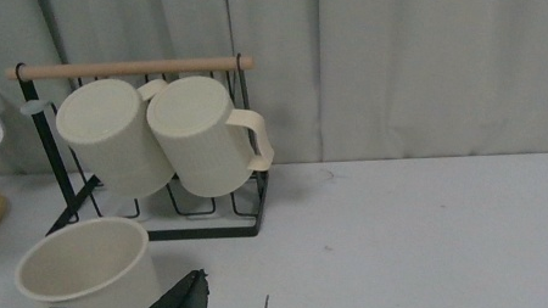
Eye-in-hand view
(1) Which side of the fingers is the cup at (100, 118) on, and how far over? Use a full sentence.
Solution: To line the gripper up with the cup at (100, 118), it needs to move 22.8 cm left.
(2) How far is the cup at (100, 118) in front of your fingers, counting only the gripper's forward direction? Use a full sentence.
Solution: The forward distance from the fingertips along the approach axis to the cup at (100, 118) is 31.6 cm.
